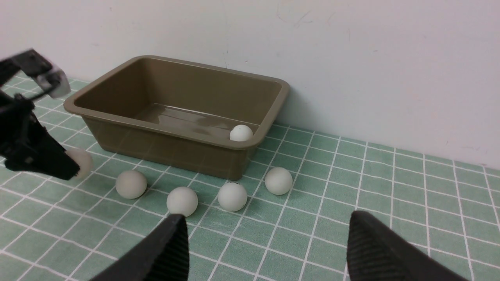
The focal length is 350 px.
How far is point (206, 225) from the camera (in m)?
0.47
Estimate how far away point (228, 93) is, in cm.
66.2
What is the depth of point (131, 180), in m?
0.48
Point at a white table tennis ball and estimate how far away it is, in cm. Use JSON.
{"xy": [183, 198], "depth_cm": 45.5}
